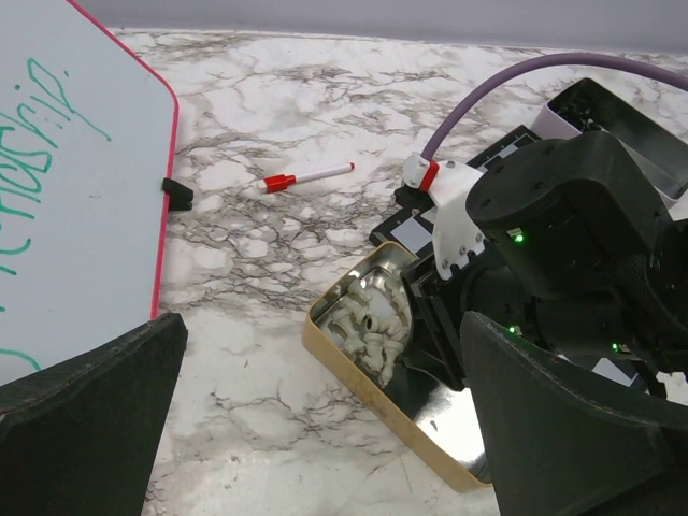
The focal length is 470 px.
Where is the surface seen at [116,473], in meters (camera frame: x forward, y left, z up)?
(0.102, 0.051, -0.048)

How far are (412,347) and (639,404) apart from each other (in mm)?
321

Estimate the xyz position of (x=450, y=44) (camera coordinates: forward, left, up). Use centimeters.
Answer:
(69.7, -16.0, 31.9)

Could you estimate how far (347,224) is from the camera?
48.9cm

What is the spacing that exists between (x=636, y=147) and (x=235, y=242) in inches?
21.14

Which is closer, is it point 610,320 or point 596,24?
point 610,320

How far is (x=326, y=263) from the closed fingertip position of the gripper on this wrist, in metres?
0.310

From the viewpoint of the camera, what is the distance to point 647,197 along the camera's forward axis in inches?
8.24

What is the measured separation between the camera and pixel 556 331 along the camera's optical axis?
0.830 feet

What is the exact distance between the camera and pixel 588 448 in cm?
7.3

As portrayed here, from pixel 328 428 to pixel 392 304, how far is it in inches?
5.00

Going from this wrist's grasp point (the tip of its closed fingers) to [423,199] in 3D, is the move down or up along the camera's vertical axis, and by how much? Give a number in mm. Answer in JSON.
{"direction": "up", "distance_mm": 58}

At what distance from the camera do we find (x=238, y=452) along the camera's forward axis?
356mm

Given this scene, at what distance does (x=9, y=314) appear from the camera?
0.918 ft

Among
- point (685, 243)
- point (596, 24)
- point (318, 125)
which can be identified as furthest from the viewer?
point (596, 24)

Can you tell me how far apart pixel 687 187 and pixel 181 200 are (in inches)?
22.84

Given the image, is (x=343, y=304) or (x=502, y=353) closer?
(x=502, y=353)

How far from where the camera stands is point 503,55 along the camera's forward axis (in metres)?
0.703

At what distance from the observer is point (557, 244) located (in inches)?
8.24

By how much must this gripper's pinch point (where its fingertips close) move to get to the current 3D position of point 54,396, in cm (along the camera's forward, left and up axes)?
(-6.8, 4.4, -0.4)

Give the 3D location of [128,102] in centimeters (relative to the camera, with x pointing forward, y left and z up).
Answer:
(43.4, 20.1, 14.5)

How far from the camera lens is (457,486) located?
356 millimetres

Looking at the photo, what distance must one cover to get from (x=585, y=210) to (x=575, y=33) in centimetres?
68.9

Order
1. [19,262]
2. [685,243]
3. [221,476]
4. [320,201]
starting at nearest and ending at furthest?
[685,243] < [19,262] < [221,476] < [320,201]

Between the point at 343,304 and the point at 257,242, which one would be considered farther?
the point at 257,242

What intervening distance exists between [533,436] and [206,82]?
22.72 inches

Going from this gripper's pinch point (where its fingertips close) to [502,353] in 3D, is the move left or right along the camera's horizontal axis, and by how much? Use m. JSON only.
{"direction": "right", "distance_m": 0.045}
